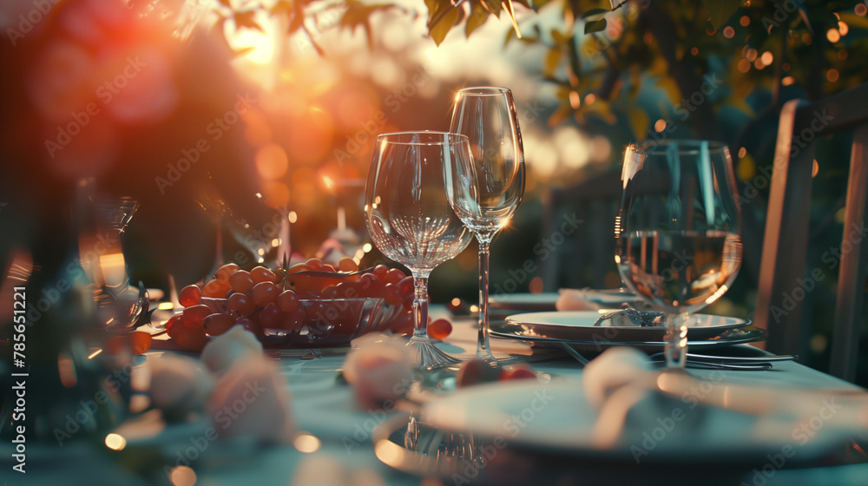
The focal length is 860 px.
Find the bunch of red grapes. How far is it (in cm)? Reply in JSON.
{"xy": [293, 302], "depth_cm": 78.7}
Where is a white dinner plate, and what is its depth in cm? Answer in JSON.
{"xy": [594, 333], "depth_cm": 77.5}
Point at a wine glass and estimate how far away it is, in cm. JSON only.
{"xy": [486, 175], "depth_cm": 82.5}
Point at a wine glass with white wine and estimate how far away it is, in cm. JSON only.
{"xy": [679, 230], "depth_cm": 60.5}
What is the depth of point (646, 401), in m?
0.472
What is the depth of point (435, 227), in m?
0.793
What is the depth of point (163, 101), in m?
0.666
